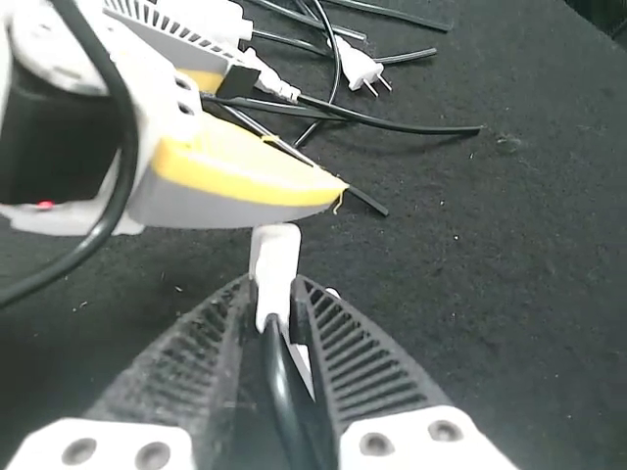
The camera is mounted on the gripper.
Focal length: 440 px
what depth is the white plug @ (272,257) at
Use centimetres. 13.0 centimetres.
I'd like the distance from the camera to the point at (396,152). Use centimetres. 26.9 centimetres.
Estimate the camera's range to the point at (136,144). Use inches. 3.6 inches.
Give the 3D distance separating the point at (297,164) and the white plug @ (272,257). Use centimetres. 2.8 centimetres.
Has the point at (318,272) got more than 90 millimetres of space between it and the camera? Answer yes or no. Yes.
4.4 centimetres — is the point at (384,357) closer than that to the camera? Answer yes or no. No.
